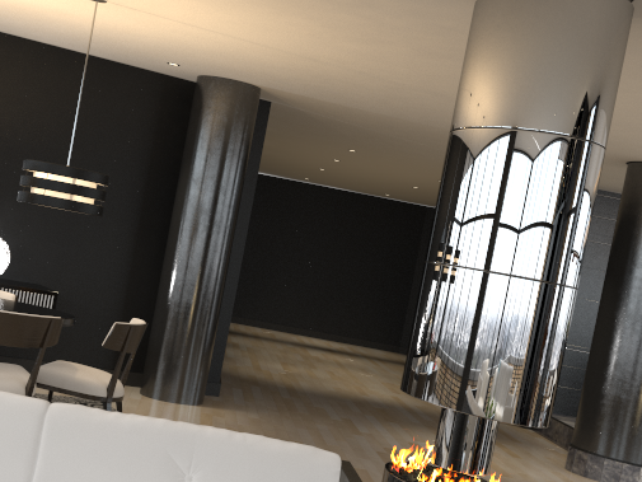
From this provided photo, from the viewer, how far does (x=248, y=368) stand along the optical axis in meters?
13.1

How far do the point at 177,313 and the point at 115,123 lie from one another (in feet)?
5.64

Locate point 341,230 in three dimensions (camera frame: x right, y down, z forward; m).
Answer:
(0.37, -0.18, 20.42)

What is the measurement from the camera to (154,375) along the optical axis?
9.35m

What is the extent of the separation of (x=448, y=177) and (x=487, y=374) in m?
0.92

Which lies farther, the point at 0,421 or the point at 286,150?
the point at 286,150

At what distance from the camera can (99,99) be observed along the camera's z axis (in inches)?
376

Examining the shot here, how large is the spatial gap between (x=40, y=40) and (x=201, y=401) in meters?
3.26

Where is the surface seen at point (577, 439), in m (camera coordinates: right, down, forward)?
(2.23, 1.73, 9.72)

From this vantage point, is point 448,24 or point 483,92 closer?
point 483,92

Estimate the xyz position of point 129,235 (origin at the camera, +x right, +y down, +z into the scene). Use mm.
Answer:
(-1669, -42, 9741)

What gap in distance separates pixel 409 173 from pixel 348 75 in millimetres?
6756

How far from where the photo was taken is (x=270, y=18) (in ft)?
21.8

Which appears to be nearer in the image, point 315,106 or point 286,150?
point 315,106

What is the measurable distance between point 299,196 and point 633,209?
1113 cm

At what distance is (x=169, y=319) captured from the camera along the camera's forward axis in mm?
9337

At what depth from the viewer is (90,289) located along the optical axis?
378 inches

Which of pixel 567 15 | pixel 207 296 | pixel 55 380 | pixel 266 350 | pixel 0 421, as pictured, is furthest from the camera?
pixel 266 350

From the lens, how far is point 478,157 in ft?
15.6

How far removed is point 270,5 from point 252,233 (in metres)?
14.0

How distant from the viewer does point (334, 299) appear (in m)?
20.4

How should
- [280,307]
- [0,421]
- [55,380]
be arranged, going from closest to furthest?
[0,421], [55,380], [280,307]

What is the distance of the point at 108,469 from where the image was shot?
3.48 m
